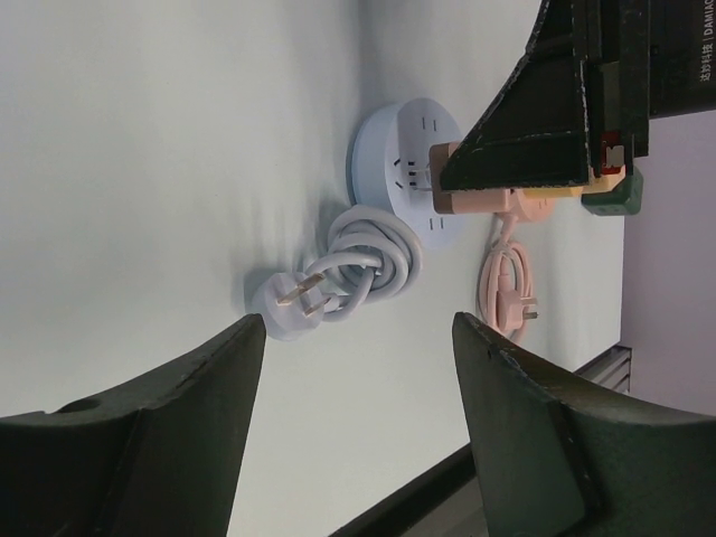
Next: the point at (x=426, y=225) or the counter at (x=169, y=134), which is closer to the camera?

the counter at (x=169, y=134)

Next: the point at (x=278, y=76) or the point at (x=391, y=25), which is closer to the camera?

the point at (x=278, y=76)

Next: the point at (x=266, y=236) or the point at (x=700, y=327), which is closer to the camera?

the point at (x=266, y=236)

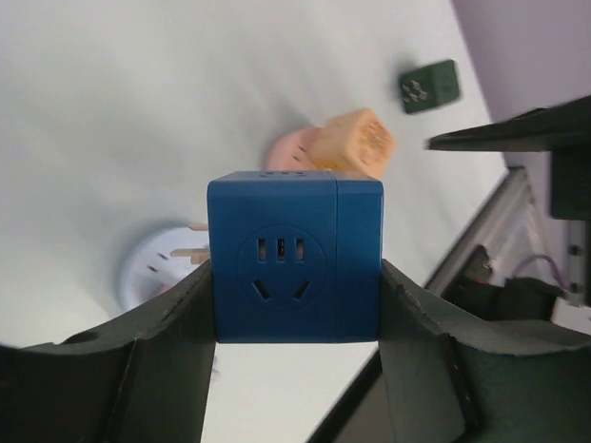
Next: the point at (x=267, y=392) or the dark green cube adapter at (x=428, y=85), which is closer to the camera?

the point at (x=267, y=392)

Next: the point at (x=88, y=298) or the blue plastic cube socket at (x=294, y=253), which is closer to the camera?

the blue plastic cube socket at (x=294, y=253)

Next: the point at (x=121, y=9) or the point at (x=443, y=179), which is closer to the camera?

the point at (x=121, y=9)

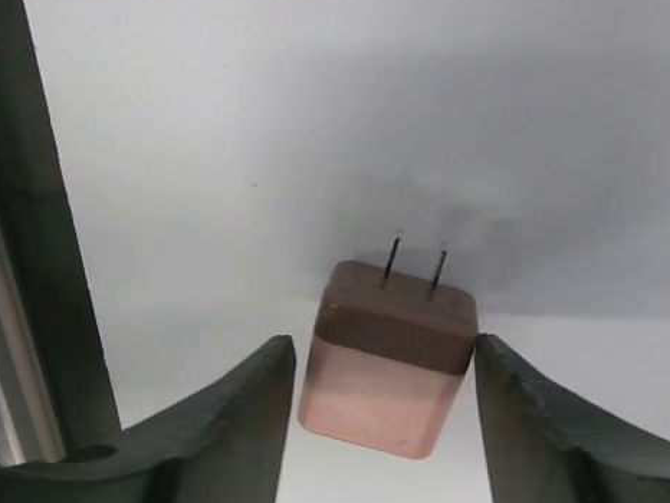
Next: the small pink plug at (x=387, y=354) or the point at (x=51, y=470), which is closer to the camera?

the point at (x=51, y=470)

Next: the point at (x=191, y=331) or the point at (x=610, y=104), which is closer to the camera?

the point at (x=610, y=104)

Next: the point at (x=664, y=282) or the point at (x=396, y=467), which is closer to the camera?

the point at (x=664, y=282)

